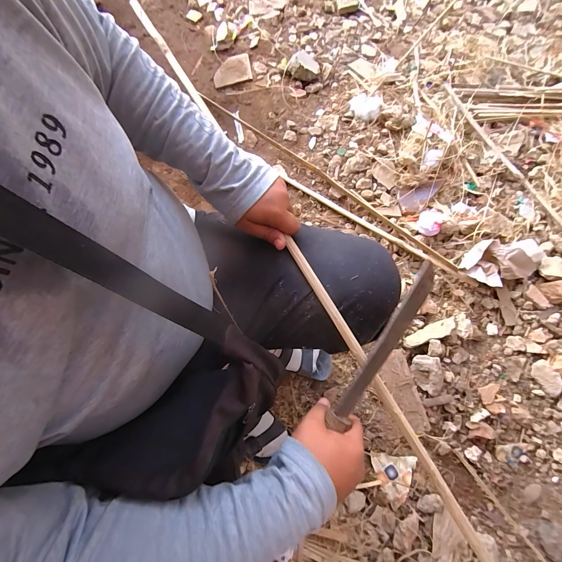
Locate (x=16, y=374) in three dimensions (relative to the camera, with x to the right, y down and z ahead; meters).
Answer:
(-0.182, 0.065, 0.194)

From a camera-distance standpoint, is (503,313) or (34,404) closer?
(34,404)

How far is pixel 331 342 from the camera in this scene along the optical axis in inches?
16.11

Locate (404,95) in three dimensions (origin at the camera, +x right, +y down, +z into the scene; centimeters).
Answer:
(40.7, -61.0, 92.7)

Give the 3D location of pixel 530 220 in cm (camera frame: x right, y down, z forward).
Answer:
(71.5, -17.2, 80.8)

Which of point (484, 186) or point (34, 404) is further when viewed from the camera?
point (484, 186)

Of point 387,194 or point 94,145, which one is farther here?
point 387,194

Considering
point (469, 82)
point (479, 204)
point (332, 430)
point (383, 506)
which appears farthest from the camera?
point (469, 82)

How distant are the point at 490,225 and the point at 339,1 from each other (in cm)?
97.3

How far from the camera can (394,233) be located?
790 mm

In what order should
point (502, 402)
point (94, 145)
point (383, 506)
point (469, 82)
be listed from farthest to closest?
1. point (469, 82)
2. point (502, 402)
3. point (383, 506)
4. point (94, 145)

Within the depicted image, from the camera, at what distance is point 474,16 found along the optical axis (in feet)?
3.472

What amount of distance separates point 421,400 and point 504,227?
53.4 centimetres

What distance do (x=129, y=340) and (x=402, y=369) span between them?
0.666 m

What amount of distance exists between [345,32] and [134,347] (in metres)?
1.262

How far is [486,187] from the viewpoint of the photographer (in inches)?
33.10

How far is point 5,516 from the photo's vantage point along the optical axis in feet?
0.721

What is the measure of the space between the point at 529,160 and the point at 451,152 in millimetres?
279

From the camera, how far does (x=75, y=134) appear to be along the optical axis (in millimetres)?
191

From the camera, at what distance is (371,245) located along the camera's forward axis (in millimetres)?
405

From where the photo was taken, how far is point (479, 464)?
69.4 cm

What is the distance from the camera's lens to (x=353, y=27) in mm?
1023

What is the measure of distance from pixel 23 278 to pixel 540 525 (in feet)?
3.551
